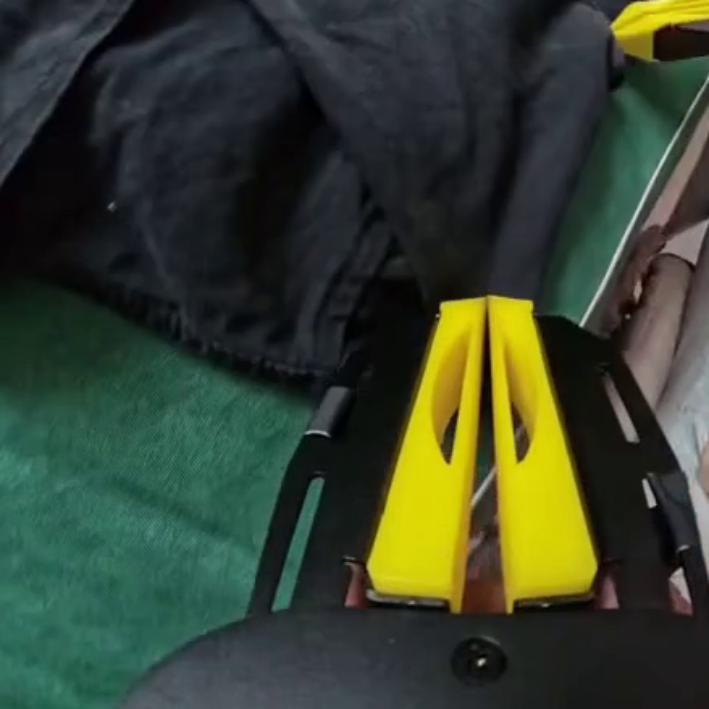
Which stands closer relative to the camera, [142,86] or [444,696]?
[444,696]

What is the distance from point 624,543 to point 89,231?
0.185m

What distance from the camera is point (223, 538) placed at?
19.4 cm

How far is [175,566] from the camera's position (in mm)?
189

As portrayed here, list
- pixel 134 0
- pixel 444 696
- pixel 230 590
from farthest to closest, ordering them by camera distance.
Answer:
1. pixel 230 590
2. pixel 134 0
3. pixel 444 696

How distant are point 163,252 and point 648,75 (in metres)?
0.334

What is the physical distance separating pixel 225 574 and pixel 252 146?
0.584ft

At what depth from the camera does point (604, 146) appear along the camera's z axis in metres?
0.239

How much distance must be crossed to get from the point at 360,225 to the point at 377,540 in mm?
136

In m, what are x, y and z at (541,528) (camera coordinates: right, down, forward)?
(0.029, 0.029, 0.066)

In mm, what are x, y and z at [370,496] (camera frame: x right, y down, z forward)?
(2, 25, 78)

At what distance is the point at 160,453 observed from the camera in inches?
7.26

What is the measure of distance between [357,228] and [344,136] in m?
0.038

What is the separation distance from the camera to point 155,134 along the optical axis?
150 millimetres

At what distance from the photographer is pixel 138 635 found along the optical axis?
187 mm

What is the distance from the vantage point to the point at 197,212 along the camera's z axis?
161 millimetres

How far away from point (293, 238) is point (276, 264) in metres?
0.012

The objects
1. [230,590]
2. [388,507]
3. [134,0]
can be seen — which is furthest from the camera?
[230,590]

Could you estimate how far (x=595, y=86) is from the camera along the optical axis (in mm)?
194

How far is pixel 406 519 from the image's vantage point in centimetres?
7.3

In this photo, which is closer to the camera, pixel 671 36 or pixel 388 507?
pixel 388 507

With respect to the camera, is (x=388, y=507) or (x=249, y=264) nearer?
(x=388, y=507)

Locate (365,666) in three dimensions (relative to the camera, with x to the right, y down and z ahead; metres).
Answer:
(-0.001, 0.038, 0.050)
